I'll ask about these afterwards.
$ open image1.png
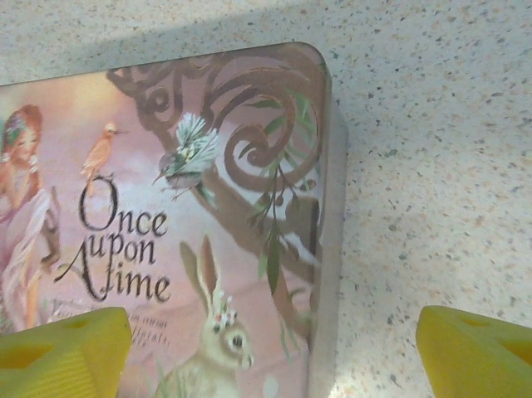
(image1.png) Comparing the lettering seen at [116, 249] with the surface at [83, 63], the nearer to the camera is the lettering seen at [116, 249].
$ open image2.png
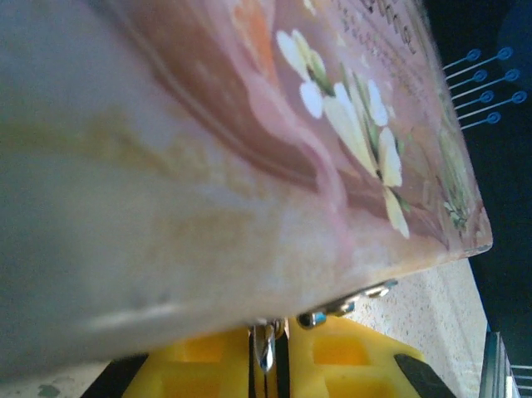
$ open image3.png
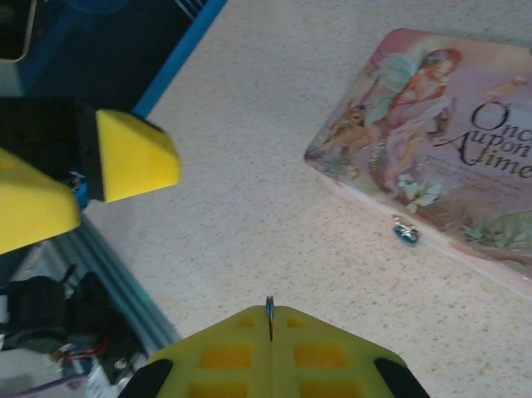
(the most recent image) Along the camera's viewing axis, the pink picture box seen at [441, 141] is twenty-eight centimetres out.
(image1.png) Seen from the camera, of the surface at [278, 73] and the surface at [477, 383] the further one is the surface at [278, 73].
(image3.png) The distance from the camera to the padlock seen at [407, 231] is twenty-nine centimetres.
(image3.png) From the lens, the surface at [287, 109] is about forty-nine centimetres away.
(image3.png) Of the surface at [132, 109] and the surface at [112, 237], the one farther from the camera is the surface at [132, 109].
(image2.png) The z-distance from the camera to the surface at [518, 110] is fifty-one centimetres.
